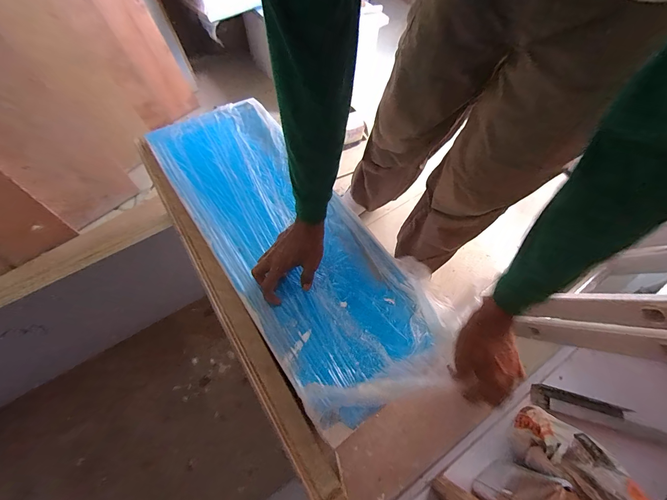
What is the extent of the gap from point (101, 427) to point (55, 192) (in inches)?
29.98

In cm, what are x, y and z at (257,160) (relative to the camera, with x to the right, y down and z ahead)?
(-18.5, -21.9, 75.3)

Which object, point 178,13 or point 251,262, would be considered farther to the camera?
point 178,13

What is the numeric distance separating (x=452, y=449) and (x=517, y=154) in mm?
750

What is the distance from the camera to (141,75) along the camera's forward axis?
4.038 ft

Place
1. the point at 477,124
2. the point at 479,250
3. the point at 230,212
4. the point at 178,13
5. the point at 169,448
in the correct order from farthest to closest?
the point at 178,13, the point at 479,250, the point at 169,448, the point at 230,212, the point at 477,124

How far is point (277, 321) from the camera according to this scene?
0.570 metres

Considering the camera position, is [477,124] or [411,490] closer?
[477,124]

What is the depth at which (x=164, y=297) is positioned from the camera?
0.981 meters

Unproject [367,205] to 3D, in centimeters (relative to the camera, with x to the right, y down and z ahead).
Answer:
(11.9, -15.8, 109.1)

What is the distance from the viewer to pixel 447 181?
67.6 cm

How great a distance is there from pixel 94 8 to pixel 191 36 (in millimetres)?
408

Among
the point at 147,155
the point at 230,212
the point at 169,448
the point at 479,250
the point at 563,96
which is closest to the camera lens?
the point at 563,96

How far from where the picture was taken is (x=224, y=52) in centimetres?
155.6

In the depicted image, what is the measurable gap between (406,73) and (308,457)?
0.728 m

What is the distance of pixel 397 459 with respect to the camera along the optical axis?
83.6 cm

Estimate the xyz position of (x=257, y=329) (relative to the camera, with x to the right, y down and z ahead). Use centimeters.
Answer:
(-14.1, 14.9, 57.5)

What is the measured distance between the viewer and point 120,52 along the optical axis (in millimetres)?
1159

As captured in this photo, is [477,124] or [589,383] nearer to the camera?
[477,124]

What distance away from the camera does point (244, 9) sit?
47.45 inches

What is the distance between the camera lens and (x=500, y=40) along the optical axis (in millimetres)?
464

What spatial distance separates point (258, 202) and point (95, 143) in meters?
0.850

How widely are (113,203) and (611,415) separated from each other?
175.7cm
